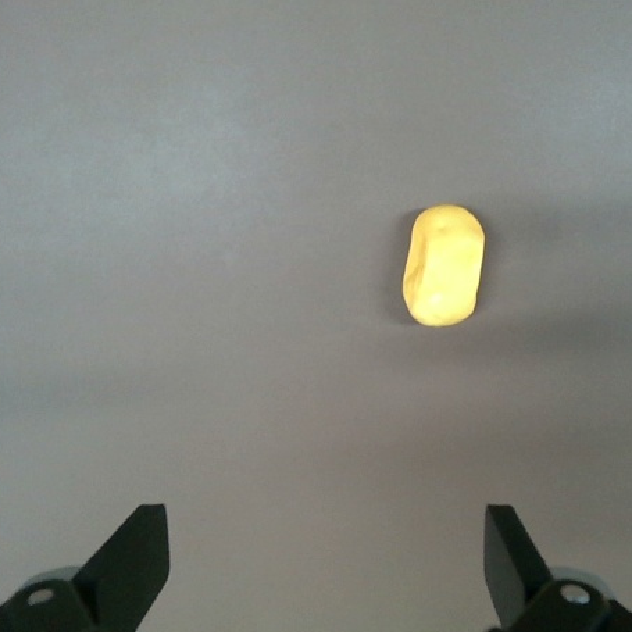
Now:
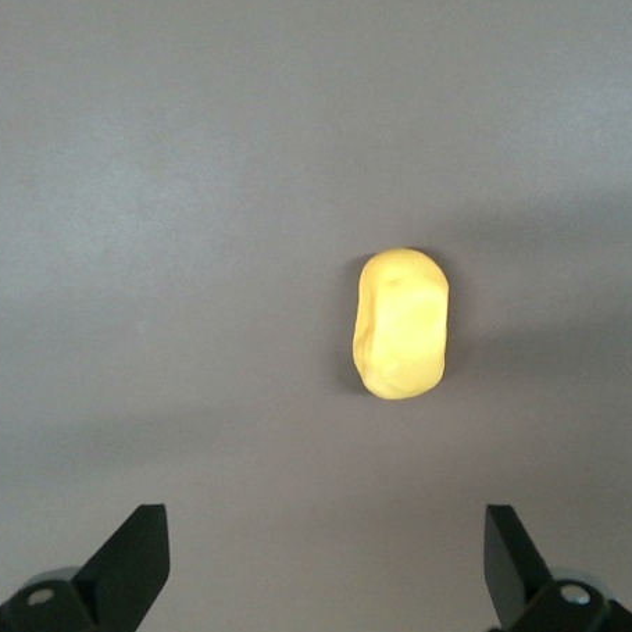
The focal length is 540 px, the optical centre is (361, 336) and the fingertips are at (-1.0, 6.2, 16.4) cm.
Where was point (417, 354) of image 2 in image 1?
[456, 289]
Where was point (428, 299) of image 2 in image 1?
[469, 245]
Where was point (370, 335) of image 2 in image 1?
[420, 272]
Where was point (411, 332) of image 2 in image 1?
[454, 271]
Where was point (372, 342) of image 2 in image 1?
[422, 277]
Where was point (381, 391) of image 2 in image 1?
[424, 317]
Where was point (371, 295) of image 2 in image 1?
[423, 239]
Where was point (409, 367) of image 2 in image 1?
[449, 299]
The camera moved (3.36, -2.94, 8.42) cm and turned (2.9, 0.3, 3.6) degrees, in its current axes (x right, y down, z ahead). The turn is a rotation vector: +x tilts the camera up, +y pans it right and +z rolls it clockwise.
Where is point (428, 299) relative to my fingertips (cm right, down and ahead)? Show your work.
Same point in image 1: (469, 245)
Lens distortion: small
Without the rotation = (469, 245) rotated by (-2.9, -0.3, -3.6) degrees = (460, 267)
Disparity in x = 460 - 428 = 32 px
Pixels from centre = 460 - 361 = 99 px
Depth = (focal length × move right - pixels from centre × move ahead) / disparity = (540 × 3.36 - 99 × 8.42) / 32 = (1814.4 - 833.58) / 32 = 980.82 / 32 = 30.7 cm
Right of the camera = (x - centre x) × depth / focal length = (428 - 361) × 30.7 / 540 = 3.8 cm
Down from the camera = (y - centre y) × depth / focal length = (299 - 336) × 30.7 / 540 = -2.1 cm
From the fingertips = (right, down, depth) - fingertips = (3.8, -2.1, 30.7) - (-1.0, 6.2, 16.4) = (4.8, -8.3, 14.3) cm
Between the fingers? no
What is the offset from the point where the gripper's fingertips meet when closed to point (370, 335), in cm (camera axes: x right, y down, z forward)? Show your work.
Same point in image 1: (420, 272)
Lens distortion: small
Without the rotation = (420, 272) rotated by (-2.9, -0.3, -3.6) degrees = (414, 296)
Disparity in x = 414 - 370 = 44 px
Pixels from centre = 414 - 361 = 53 px
Depth = (focal length × move right - pixels from centre × move ahead) / disparity = (540 × 3.36 - 53 × 8.42) / 44 = (1814.4 - 446.26) / 44 = 1368.14 / 44 = 31.1 cm
Right of the camera = (x - centre x) × depth / focal length = (370 - 361) × 31.1 / 540 = 0.5 cm
Down from the camera = (y - centre y) × depth / focal length = (335 - 336) × 31.1 / 540 = -0.1 cm
From the fingertips = (right, down, depth) - fingertips = (0.5, -0.1, 31.1) - (-1.0, 6.2, 16.4) = (1.5, -6.3, 14.7) cm
Between the fingers? no
